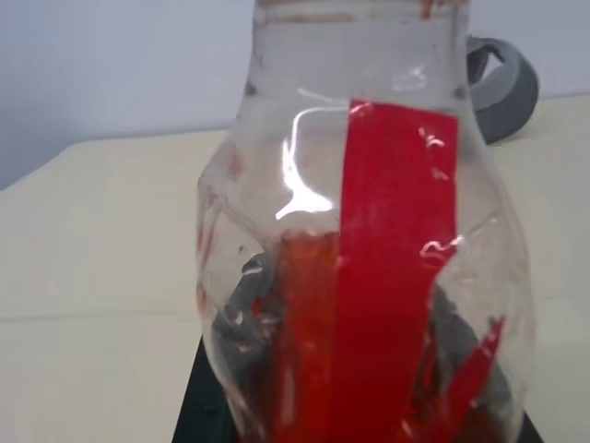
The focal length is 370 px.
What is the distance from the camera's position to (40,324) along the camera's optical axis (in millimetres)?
244

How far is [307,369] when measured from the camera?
0.202 feet

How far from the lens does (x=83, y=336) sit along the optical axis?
23.0 centimetres

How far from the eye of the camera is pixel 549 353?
178mm

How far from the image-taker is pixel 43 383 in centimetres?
20.3

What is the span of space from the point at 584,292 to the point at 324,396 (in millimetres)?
222

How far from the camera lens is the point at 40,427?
0.594 ft

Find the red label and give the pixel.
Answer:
(391,269)

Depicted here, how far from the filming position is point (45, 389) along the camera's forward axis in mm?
200

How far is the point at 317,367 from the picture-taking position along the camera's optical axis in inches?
2.50

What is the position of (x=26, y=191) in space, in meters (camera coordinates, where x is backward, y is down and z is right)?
(-0.460, -0.041, -0.344)

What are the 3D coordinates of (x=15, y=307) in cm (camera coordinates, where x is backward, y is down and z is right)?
(-26.3, 6.2, -20.5)

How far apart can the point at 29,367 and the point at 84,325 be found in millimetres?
36
